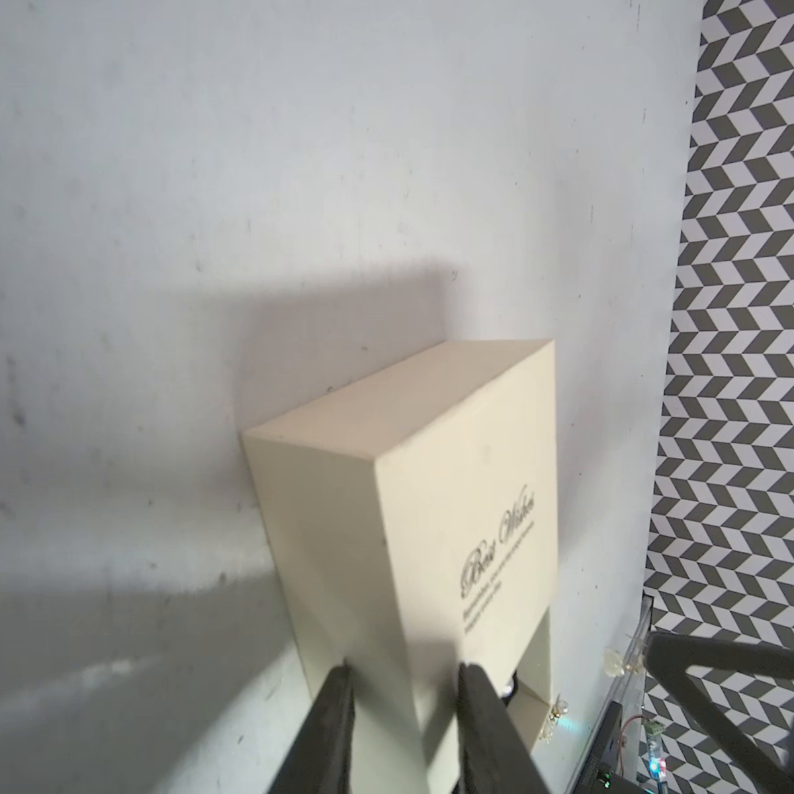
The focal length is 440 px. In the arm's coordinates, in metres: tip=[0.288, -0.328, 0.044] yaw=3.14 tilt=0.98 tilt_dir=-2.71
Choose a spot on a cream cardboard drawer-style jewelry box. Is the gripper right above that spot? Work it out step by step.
Cream cardboard drawer-style jewelry box: pixel (453, 482)
Spot straight below the gripper: (372, 669)
Offset right in the image: about 0.010 m
Offset up in the image: about 0.038 m
Image right, in the arm's axes = (cos(yaw), sin(yaw)) = (cos(3.14), sin(3.14)) = (-1.000, 0.002)
Image up, in the arm's axes = (-sin(yaw), cos(yaw)) = (-0.002, -1.000)
Move = offset right * image right + offset up * image up = 0.010 * (-1.000, 0.002) + 0.038 * (-0.002, -1.000) = (-0.010, -0.038) m
Target = tip + move = (0.288, -0.328) + (-0.010, -0.038) = (0.278, -0.366) m
Length of the move = sqrt((-0.010)^2 + (-0.038)^2) = 0.039 m
Lined up (within 0.02 m)? 0.039 >= 0.02, so no
